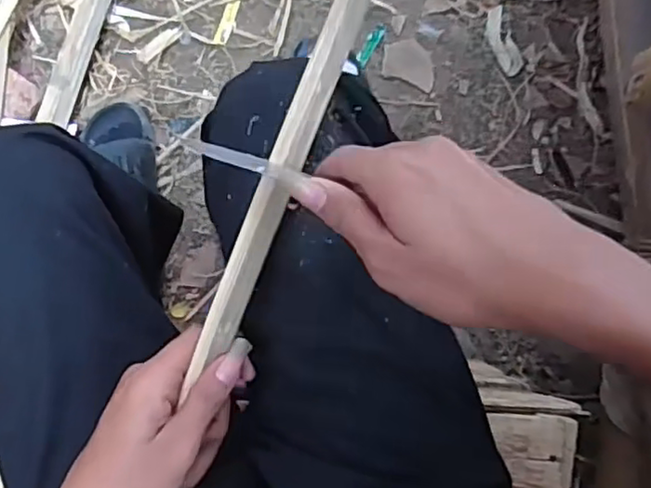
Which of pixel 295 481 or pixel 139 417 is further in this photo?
pixel 295 481

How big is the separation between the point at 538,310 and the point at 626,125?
45.8 cm

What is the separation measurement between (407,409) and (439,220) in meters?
0.151

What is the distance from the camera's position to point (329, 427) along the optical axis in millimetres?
396

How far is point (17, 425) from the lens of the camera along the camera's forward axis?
0.372 meters

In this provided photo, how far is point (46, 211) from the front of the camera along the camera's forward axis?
37.0 centimetres

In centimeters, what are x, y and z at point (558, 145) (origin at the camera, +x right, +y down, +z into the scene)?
(30.0, -13.1, 92.9)

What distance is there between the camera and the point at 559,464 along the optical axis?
1.851ft

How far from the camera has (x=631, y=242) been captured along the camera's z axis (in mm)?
671

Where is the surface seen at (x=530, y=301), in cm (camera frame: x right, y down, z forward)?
(7.8, 2.3, 27.3)

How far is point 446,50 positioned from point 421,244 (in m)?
0.693

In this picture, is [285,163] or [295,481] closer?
[285,163]

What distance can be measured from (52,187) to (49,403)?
13.3cm

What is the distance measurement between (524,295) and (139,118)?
679mm

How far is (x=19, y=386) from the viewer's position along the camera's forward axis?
0.367 metres

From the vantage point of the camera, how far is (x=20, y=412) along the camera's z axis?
36.8 cm

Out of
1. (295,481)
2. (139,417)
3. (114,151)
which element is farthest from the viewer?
(114,151)

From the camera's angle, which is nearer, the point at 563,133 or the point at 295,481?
the point at 295,481

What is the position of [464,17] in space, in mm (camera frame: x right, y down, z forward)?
(179, -309, 923)

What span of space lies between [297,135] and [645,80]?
16.32 inches

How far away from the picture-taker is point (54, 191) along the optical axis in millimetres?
374

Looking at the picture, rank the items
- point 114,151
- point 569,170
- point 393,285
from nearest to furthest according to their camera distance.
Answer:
point 393,285 → point 114,151 → point 569,170

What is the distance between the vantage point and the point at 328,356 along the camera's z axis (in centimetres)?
38.8
